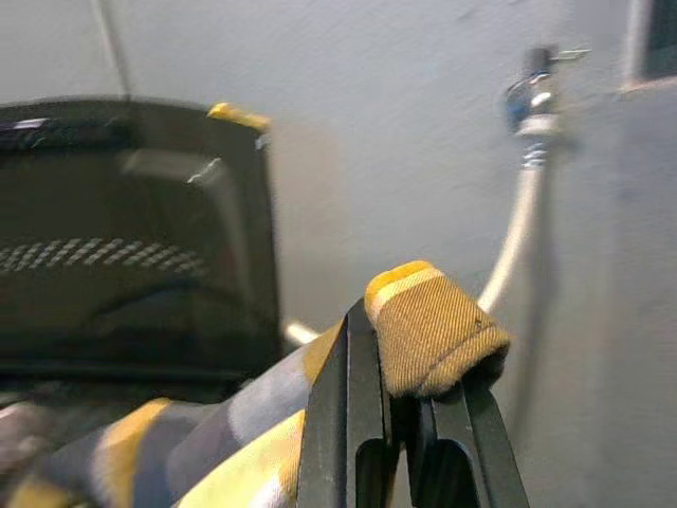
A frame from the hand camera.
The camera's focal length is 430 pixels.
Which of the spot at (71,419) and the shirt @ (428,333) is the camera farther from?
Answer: the spot at (71,419)
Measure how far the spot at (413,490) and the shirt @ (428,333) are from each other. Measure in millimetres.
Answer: 27 mm
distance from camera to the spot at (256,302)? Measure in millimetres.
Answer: 394 mm
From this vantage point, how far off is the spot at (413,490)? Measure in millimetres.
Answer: 73 mm
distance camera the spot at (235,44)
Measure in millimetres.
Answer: 467 mm
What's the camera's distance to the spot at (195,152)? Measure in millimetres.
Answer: 356 mm
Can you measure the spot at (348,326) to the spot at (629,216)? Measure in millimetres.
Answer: 406 mm
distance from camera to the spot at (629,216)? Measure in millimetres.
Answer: 391 mm
